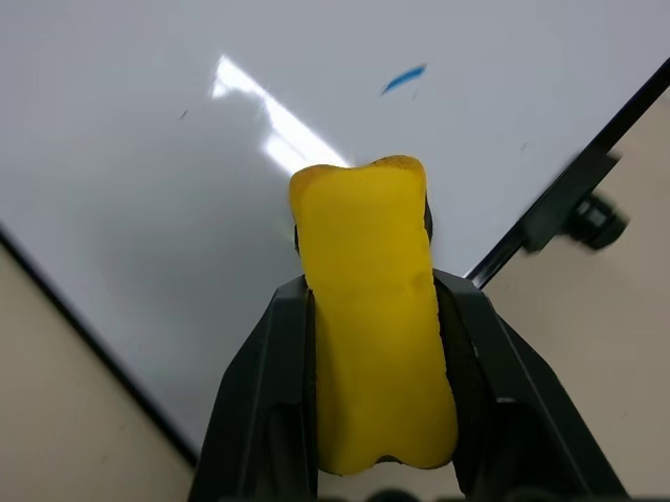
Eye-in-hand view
measured distance pixel 582,186 to the eraser near 377,315 (centimeters) ... 8
closest between pixel 582,186 and pixel 450,328 ... pixel 450,328
depth at the eraser near 377,315 (centimeters) ... 8
